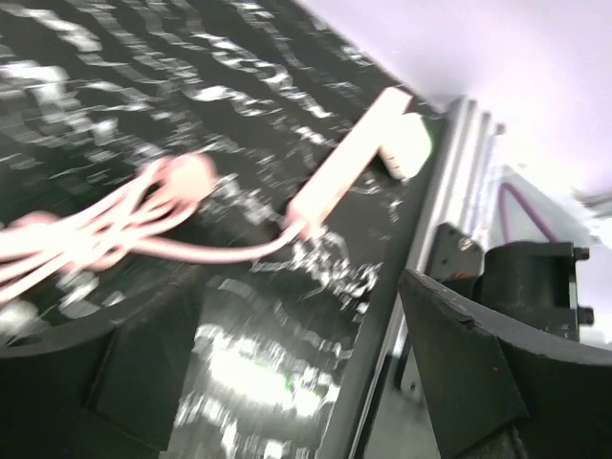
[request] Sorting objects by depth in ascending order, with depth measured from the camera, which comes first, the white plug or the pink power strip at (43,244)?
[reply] the pink power strip
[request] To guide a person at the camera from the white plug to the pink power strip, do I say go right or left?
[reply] left
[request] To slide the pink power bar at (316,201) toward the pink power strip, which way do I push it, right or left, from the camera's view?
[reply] left
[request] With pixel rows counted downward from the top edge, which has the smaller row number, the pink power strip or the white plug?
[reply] the white plug
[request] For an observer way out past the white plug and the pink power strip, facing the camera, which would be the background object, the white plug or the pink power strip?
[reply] the pink power strip
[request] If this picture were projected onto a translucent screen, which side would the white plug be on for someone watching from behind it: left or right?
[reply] left
